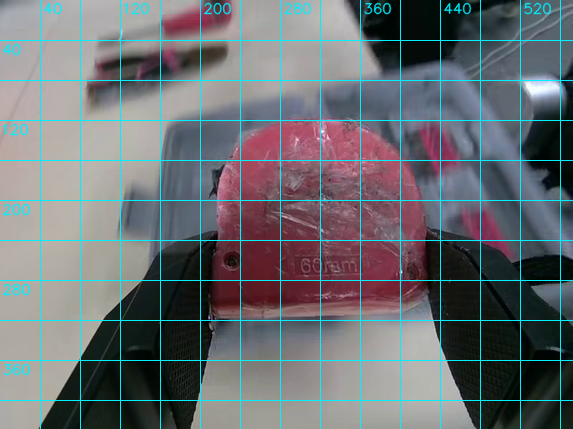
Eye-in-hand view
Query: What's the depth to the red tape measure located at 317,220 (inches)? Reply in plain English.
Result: The depth is 3.7 inches.
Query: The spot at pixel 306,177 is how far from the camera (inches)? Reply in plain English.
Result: Approximately 3.9 inches.
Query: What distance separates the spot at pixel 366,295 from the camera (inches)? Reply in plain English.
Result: I'd say 3.6 inches.
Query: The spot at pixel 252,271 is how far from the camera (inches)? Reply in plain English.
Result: It's 3.5 inches away.
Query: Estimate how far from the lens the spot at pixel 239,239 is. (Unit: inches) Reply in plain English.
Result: About 3.6 inches from the camera.
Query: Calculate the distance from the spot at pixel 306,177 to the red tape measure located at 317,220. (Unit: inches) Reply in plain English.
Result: Straight line: 0.5 inches.
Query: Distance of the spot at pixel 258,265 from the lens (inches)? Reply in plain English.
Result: Approximately 3.6 inches.
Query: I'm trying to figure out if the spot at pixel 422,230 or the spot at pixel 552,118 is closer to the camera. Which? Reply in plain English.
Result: The spot at pixel 422,230 sits closer.
